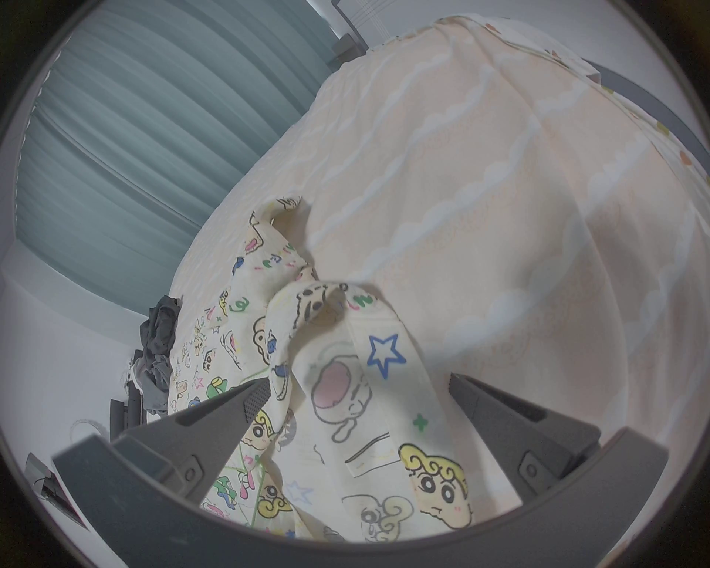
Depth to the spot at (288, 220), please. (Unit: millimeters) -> 243 mm
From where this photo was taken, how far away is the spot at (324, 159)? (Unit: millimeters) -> 261 mm
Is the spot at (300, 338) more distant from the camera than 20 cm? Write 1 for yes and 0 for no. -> 0
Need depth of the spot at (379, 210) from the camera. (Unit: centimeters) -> 15.7 cm
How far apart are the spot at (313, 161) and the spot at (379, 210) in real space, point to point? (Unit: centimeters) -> 21.7 cm
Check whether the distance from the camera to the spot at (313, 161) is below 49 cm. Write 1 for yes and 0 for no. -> 1
